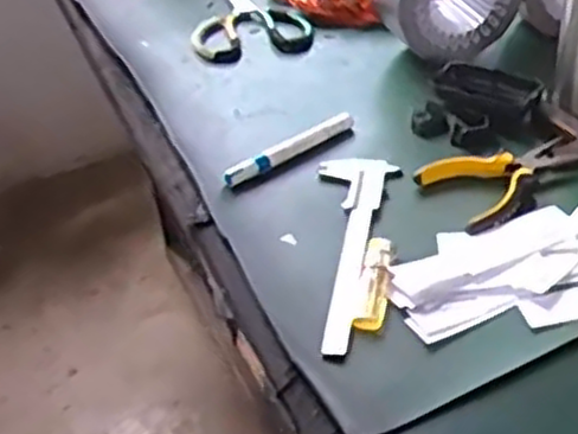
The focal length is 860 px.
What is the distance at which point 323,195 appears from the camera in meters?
0.758

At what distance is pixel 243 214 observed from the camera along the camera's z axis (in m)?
0.749

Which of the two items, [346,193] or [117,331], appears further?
[117,331]

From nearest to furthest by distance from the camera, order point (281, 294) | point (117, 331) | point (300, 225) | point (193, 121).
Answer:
point (281, 294) → point (300, 225) → point (193, 121) → point (117, 331)

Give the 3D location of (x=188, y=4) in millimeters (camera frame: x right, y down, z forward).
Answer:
(-118, -258, 1059)

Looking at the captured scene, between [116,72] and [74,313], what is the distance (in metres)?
0.875

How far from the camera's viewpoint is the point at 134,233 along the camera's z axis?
6.300ft

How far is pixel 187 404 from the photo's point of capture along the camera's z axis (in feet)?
5.072

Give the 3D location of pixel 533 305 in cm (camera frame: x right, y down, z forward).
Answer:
(18.2, 6.6, 62.4)

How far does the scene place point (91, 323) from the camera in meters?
1.714

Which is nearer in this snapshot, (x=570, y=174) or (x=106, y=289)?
(x=570, y=174)

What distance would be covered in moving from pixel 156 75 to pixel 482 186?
38.4cm

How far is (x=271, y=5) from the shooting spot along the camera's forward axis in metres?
1.051

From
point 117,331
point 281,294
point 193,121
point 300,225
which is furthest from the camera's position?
point 117,331

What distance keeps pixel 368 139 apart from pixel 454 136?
0.279 ft

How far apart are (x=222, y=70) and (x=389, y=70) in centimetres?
18.1

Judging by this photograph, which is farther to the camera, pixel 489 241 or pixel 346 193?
pixel 346 193

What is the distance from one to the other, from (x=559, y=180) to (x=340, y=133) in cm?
21.5

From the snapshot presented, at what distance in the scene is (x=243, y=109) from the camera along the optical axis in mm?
873

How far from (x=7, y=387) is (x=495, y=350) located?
123.8 cm

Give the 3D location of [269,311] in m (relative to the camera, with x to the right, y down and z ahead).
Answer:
(-0.013, 0.068, 0.638)

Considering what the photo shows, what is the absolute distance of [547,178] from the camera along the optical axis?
0.735m

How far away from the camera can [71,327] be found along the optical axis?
1714mm
